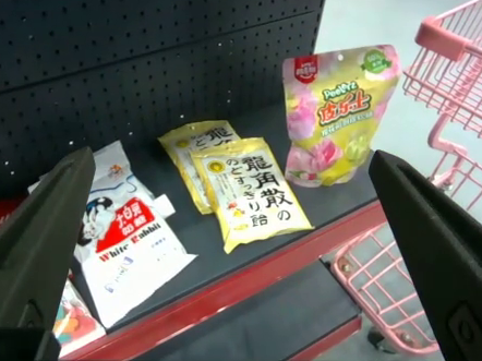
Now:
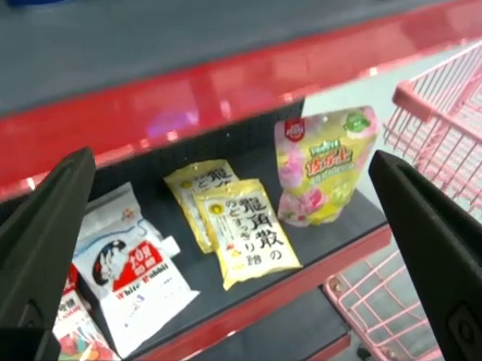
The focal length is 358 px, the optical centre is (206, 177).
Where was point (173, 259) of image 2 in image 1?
[167, 219]
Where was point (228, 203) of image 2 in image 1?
[229, 161]
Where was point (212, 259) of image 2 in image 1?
[211, 220]
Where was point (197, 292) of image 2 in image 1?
[194, 256]
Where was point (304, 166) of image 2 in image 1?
[316, 112]
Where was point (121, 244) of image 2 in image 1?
[107, 202]
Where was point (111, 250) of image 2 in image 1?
[96, 207]
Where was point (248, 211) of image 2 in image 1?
[251, 169]
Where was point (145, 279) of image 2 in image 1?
[134, 239]
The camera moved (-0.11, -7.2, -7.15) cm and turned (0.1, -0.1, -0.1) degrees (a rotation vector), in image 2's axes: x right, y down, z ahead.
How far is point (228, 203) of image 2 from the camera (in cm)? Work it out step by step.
In image 1: (229, 161)
Lens distortion: small
Without the rotation = (229, 161) rotated by (-0.1, 0.1, 0.1) degrees = (230, 162)
Shift in y = 162 − 203 = -41 px
Pixels from centre = 162 − 177 = -15 px
Depth = (focal length × move down − pixels from centre × move ahead) / shift = (358 × (-7.2) − (-15) × (-7.15)) / (-41) = (-2577.6 − 107.25) / (-41) = -2684.85 / (-41) = 65.5 cm
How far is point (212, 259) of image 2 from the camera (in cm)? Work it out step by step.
In image 1: (211, 220)
Lens distortion: small
Without the rotation = (211, 220) rotated by (-0.1, 0.1, 0.1) degrees = (212, 221)
Shift in y = 221 − 259 = -38 px
Pixels from centre = 221 − 177 = 44 px
Depth = (focal length × move down − pixels from centre × move ahead) / shift = (358 × (-7.2) − 44 × (-7.15)) / (-38) = (-2577.6 − (-314.6)) / (-38) = -2263 / (-38) = 59.6 cm
